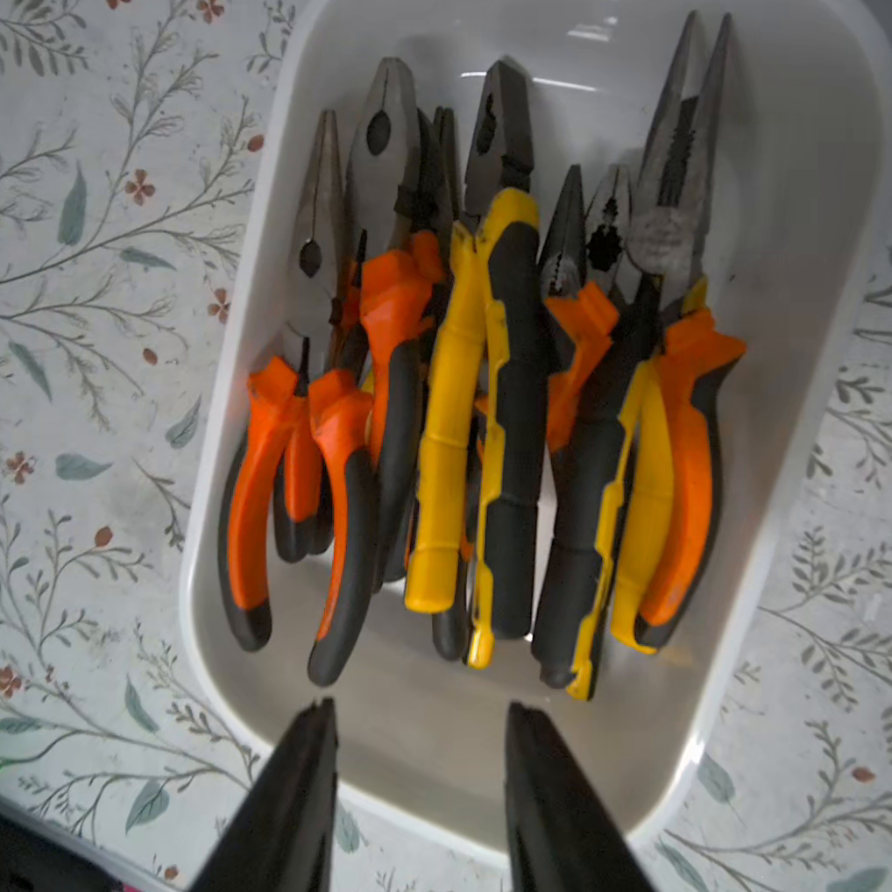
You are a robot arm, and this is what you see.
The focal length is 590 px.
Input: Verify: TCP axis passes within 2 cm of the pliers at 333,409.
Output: no
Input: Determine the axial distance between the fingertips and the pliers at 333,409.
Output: 9.3 cm
